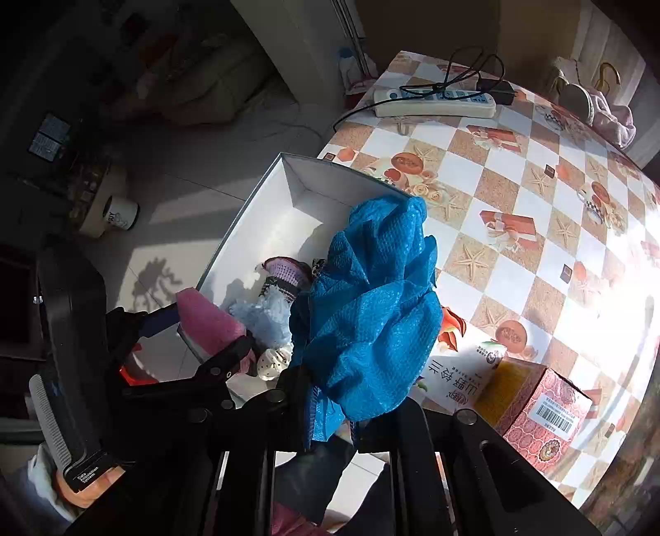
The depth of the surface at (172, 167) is 1.471 meters.
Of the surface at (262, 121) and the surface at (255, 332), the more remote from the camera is the surface at (262, 121).
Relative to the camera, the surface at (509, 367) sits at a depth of 0.205 meters.
